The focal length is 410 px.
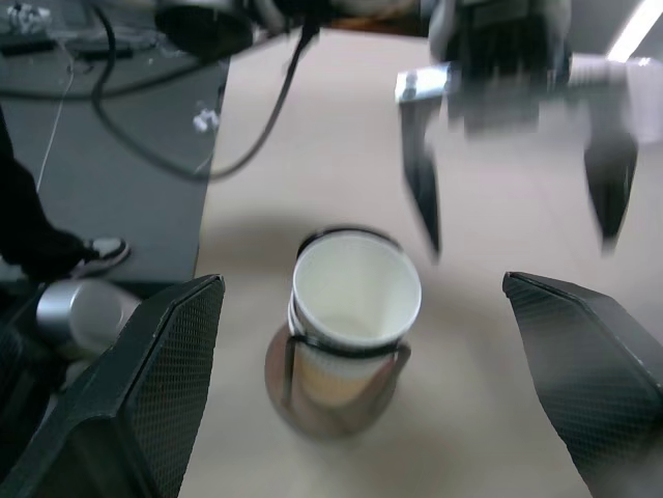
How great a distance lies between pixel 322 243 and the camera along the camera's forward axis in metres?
0.246

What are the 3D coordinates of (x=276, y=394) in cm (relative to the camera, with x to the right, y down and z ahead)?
(-3.8, 11.1, 31.1)

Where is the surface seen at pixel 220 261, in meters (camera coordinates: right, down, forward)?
(-0.100, 0.012, 0.384)

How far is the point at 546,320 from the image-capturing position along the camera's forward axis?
3.34 inches

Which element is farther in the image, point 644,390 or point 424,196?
point 424,196

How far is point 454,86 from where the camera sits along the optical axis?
0.628ft

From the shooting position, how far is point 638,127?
0.580ft

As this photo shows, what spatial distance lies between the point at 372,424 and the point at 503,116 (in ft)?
0.773

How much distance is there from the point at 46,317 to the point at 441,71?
1.342 ft

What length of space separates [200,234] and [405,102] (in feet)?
0.873

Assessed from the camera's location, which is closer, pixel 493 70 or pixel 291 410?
pixel 493 70

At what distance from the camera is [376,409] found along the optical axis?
31.5 cm

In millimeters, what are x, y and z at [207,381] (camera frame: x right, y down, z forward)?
(-26, 29, 89)

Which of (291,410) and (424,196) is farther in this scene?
(291,410)

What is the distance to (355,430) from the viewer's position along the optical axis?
1.000 ft

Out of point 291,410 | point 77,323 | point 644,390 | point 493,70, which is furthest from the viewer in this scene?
point 77,323

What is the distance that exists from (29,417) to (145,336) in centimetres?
39.3

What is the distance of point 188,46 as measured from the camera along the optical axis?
27.1cm

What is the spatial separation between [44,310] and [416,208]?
0.382 metres

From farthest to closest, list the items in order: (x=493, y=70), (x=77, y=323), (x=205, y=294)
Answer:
(x=77, y=323) > (x=493, y=70) > (x=205, y=294)

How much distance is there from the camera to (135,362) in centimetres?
6.2

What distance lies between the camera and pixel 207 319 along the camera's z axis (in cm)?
9.0

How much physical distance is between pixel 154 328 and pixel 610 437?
7.8 cm
